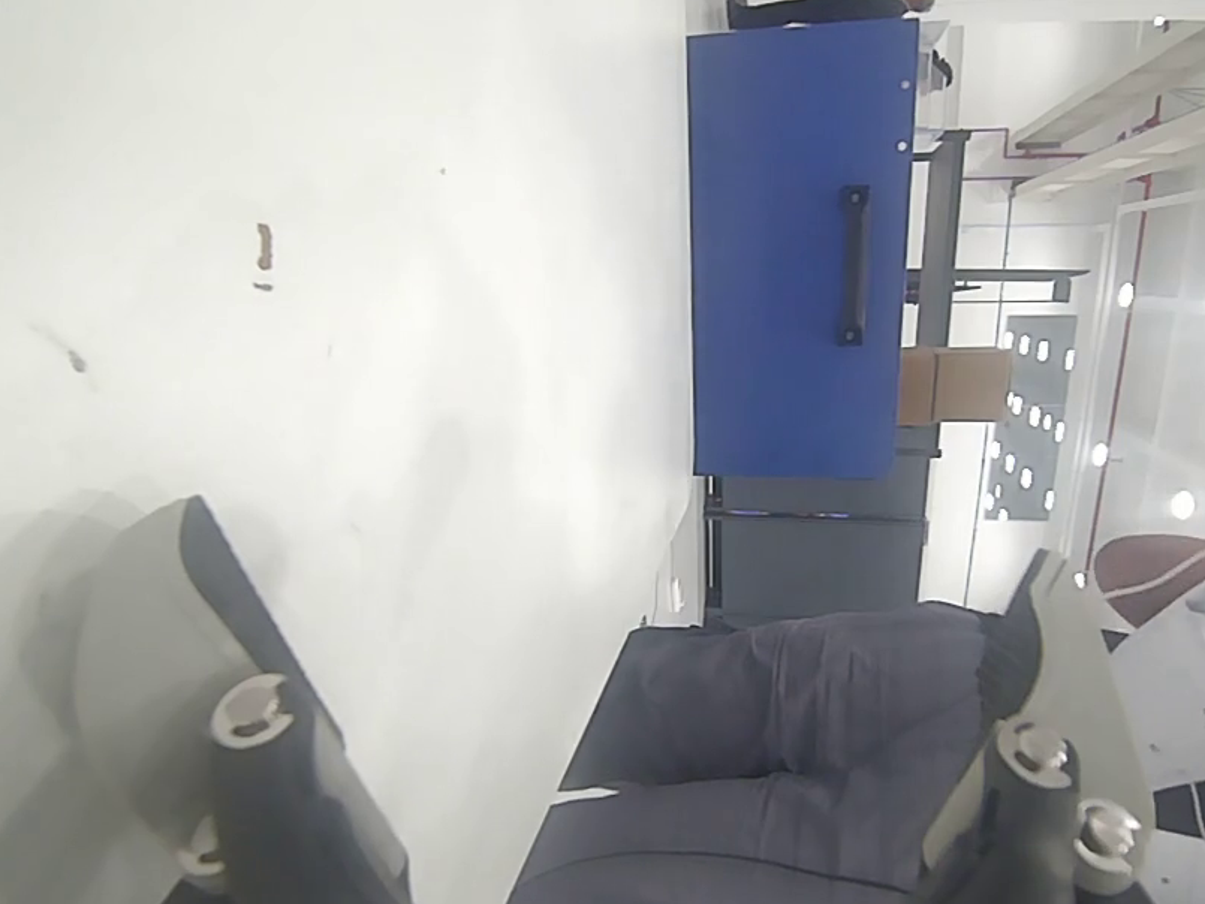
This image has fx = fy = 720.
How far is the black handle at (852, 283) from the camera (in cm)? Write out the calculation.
Actual span ≈ 13.5 cm
Edges: (851, 345), (856, 186)
Span in the image = sqrt((856 - 851)^2 + (345 - 186)^2) = 159 px
Depth = focal length * actual span / span in the image = 720 * 13.5 / 159 = 61.1 cm
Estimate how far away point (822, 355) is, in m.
0.665
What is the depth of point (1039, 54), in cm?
577.0
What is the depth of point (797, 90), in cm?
60.3
